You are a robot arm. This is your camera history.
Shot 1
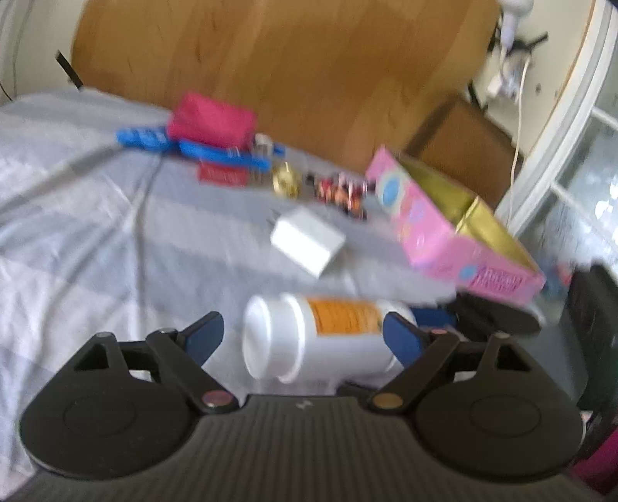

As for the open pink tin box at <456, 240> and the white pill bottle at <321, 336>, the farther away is the open pink tin box.
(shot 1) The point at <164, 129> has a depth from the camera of 11.7 inches.
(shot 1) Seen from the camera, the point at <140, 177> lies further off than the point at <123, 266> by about 3.0 inches.
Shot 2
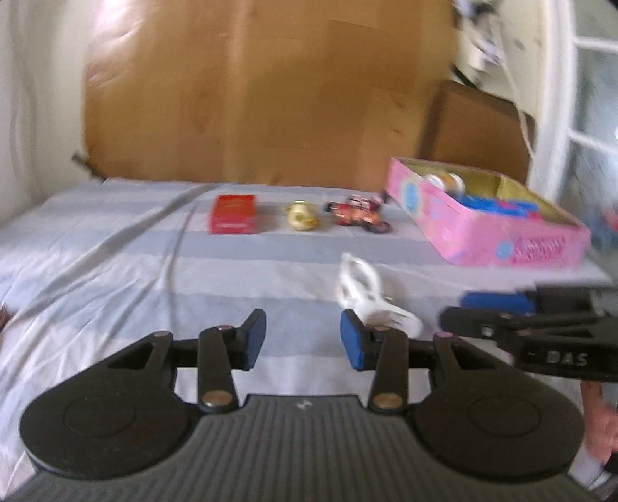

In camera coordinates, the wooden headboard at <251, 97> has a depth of 17.0 inches.
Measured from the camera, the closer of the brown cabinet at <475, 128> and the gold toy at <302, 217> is the gold toy.
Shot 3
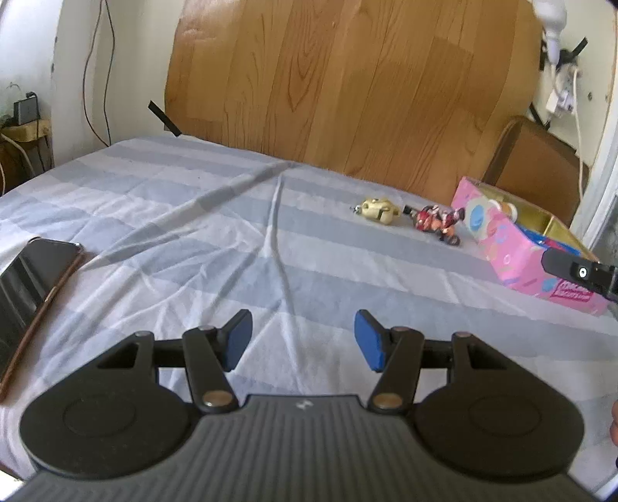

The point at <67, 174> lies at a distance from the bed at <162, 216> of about 8.7 inches.
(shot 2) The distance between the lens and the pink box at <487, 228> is 10.4 inches.
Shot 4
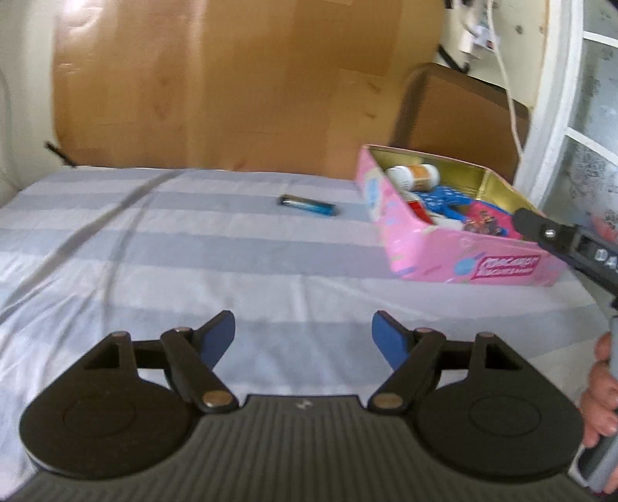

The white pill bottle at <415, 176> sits 17.3 inches from the camera.
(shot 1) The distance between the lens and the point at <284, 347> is 5.1 inches.
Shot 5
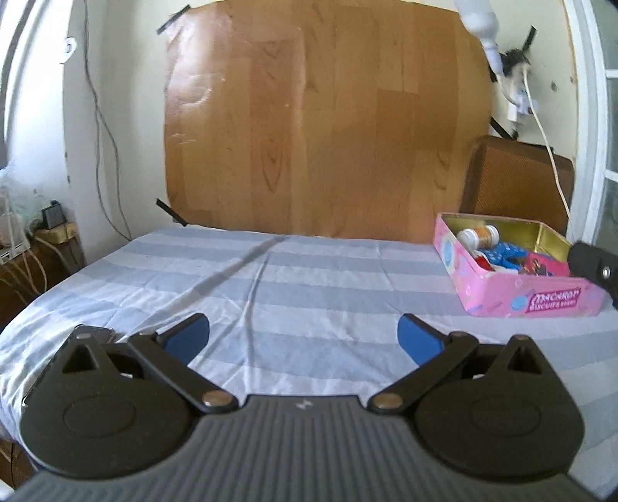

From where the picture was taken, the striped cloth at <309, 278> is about 17.3 inches away.
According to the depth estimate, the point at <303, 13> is 16.7 inches from the camera.
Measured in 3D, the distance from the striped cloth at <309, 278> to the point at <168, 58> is 22.6 inches.
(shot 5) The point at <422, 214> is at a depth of 22.7 inches.
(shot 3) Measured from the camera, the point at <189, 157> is 17.0 inches away.
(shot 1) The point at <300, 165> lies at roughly 17.0 inches from the camera.
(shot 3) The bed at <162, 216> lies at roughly 10.0 inches from the camera.
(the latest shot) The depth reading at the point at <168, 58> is 19.4 inches.
